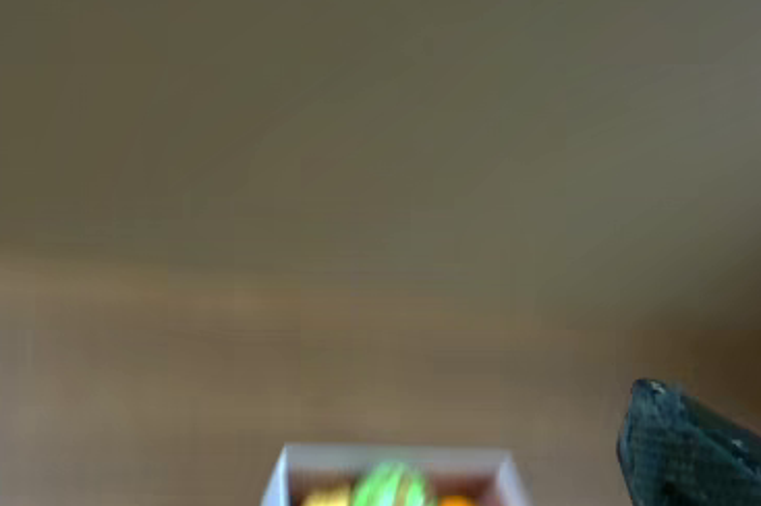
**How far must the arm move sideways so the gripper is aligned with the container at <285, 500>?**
Left: 1.3 cm

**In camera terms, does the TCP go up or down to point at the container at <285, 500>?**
Down

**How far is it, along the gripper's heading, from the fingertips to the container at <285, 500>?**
26.2 cm

